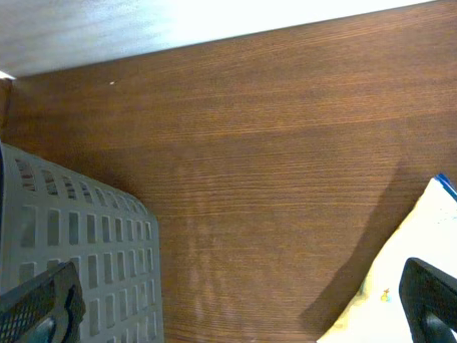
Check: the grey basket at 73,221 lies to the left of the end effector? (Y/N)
Y
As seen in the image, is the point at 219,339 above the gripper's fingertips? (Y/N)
N
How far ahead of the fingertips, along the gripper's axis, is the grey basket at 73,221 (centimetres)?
15.9
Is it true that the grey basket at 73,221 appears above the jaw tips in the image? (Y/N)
Y
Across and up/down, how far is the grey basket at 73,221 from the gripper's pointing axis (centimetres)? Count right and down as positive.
-14.7, 9.7
